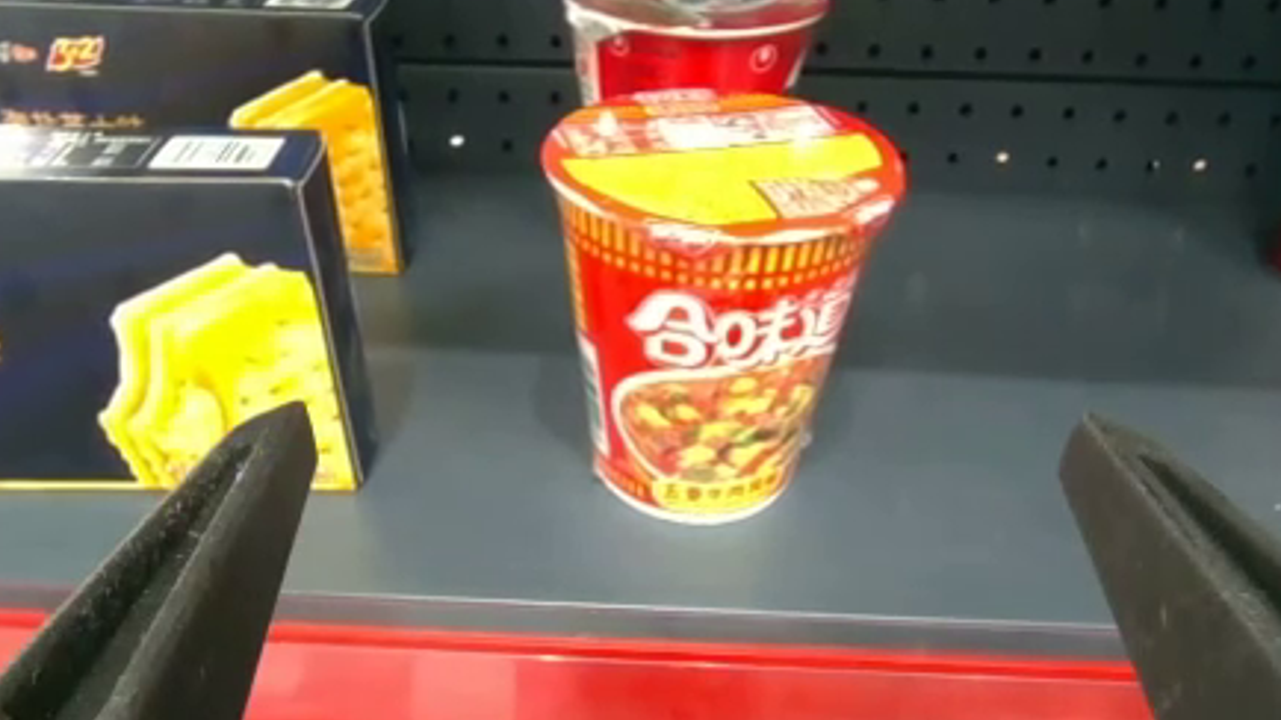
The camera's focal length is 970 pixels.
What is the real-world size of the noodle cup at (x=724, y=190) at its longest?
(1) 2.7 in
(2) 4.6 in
(2) 4.6 in

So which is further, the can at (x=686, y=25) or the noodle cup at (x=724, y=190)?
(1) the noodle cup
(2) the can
(2) the can

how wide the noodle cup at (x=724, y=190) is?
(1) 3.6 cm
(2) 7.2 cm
(2) 7.2 cm

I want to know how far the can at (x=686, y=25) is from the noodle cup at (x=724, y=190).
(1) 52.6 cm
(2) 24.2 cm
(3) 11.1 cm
(3) 11.1 cm

